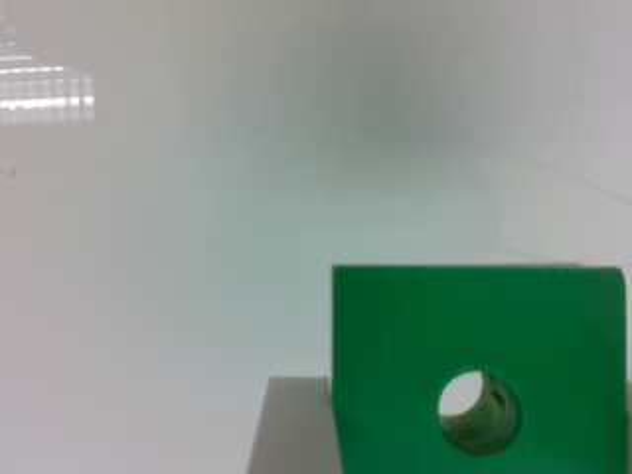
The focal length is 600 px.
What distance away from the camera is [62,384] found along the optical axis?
0.260m

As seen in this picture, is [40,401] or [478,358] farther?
[40,401]

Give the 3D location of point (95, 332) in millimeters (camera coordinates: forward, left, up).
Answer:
(260, 94, -41)

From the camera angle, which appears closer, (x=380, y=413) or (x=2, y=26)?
(x=380, y=413)

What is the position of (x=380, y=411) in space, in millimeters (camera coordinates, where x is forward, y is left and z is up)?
(109, -11, -32)

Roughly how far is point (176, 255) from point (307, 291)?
5.8cm

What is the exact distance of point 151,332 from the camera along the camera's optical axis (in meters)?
0.260

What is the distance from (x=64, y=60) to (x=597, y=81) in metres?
0.225

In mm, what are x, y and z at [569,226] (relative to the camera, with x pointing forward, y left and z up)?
(258, -107, 4)

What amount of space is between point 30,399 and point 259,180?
13.5 centimetres

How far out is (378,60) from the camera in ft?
0.845

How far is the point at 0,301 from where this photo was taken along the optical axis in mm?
260

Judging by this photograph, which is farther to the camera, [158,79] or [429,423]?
[158,79]

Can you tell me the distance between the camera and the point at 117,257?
260 millimetres

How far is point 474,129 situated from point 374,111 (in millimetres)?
43

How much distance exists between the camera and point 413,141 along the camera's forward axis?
0.846 ft

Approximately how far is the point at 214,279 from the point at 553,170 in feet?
0.496

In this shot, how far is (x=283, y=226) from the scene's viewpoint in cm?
25.9

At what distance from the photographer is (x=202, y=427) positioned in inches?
10.24

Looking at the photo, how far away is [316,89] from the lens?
0.846 ft

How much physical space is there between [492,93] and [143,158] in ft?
0.494
